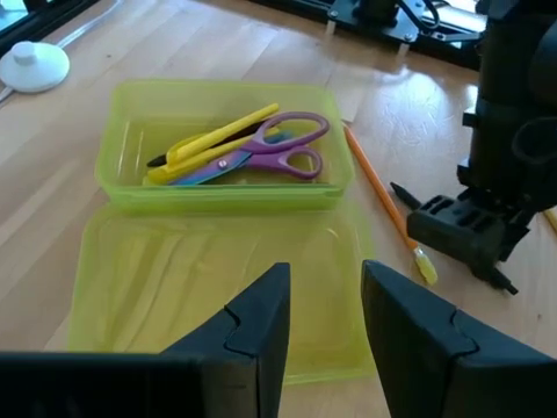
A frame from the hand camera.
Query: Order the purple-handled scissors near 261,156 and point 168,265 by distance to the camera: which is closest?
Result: Point 168,265 is in front.
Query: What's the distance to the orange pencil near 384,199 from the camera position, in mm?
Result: Roughly 367 millimeters from the viewpoint.
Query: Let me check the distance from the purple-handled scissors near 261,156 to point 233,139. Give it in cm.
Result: approx 3.5 centimeters
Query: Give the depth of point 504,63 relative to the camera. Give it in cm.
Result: Looks like 23.2 centimeters.
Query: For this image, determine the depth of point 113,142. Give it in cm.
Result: Approximately 34.7 centimeters.
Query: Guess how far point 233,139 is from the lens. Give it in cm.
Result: Depth: 37.3 centimeters.
